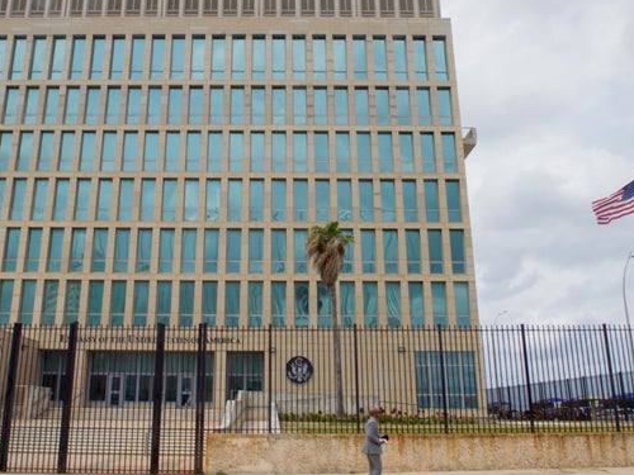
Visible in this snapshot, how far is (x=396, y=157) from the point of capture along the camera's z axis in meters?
48.1

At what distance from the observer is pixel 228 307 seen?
145 feet

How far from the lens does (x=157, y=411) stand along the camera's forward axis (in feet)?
48.6

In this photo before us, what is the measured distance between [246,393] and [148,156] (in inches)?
893

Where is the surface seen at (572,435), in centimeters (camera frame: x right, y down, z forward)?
(613, 476, 1615)

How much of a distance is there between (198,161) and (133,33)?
12321 millimetres

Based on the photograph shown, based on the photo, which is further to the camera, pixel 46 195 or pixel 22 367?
pixel 46 195

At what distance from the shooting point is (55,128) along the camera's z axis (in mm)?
46918

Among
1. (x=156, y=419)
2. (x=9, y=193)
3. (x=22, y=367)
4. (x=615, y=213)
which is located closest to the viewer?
(x=156, y=419)

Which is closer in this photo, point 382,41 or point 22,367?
point 22,367

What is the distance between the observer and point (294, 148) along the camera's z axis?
48.0 metres

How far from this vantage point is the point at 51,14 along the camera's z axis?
49.9 metres

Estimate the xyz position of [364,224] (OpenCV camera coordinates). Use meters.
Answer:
(3.38, -0.93, 46.44)

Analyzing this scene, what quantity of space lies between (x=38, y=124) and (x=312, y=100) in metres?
21.0

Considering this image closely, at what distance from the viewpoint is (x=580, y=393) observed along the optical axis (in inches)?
673

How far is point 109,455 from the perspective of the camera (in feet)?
55.9

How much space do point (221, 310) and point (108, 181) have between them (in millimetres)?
12950

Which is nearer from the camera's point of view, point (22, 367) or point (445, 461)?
point (445, 461)

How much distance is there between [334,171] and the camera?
47489 mm

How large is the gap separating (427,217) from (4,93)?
33.6 metres

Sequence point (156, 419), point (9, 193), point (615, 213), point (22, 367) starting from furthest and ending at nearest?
1. point (9, 193)
2. point (22, 367)
3. point (615, 213)
4. point (156, 419)

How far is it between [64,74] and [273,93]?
16.5 meters

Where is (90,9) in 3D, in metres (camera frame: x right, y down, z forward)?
(-18.50, -18.69, 50.54)
